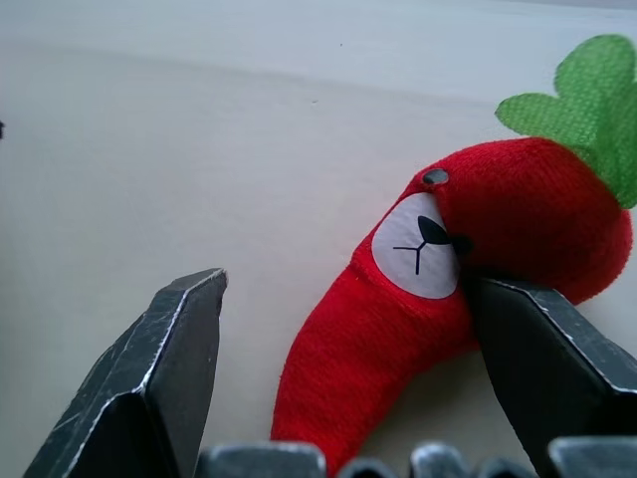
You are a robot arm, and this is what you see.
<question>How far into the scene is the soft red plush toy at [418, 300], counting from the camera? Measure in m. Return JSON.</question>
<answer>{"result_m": 0.093}</answer>
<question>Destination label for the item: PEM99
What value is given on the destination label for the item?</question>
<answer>The destination label gives the value PEM99.</answer>
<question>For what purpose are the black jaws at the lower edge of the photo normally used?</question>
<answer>Gripping and holding objects</answer>
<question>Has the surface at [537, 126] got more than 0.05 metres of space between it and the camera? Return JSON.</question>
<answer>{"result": true}</answer>
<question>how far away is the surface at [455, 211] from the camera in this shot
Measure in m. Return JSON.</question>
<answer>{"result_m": 0.087}</answer>
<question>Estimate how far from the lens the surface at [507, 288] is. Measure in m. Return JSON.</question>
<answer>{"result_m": 0.083}</answer>
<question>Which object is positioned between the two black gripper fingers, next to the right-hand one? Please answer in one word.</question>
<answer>Toy</answer>
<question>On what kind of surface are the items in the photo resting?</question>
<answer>A plain, pale, flat surface</answer>
